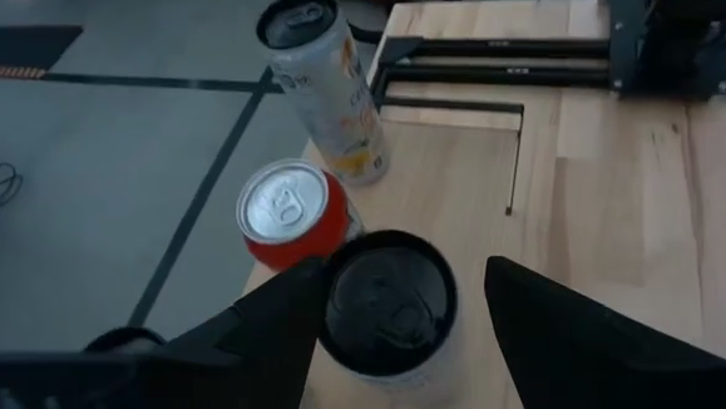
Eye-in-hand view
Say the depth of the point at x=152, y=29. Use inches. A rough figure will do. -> I'd say 106 in.
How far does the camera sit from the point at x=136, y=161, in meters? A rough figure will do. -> Somewhere near 2.02 m.
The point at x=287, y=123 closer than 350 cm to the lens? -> yes
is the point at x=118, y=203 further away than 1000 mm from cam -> yes
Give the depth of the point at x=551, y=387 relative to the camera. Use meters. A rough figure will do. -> Roughly 0.07 m from the viewpoint.
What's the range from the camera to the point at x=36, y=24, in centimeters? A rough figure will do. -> That's 313 cm.
